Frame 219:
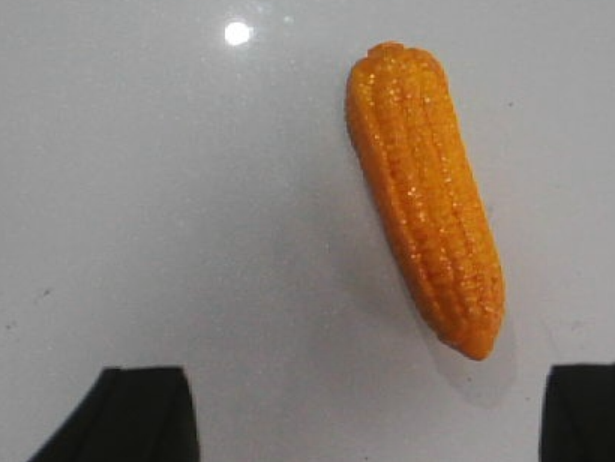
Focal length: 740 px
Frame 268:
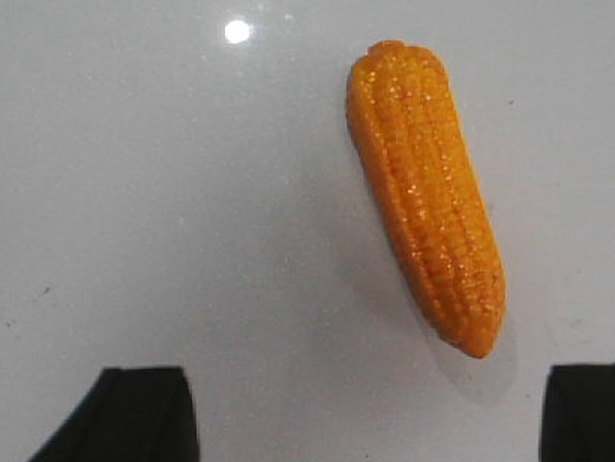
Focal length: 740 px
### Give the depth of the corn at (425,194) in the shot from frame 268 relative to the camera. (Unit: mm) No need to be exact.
290 mm.

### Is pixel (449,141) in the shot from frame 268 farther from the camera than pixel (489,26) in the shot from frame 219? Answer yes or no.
No.

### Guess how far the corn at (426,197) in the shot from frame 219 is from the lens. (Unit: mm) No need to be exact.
291 mm.

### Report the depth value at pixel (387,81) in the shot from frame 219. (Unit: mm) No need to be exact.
303 mm.

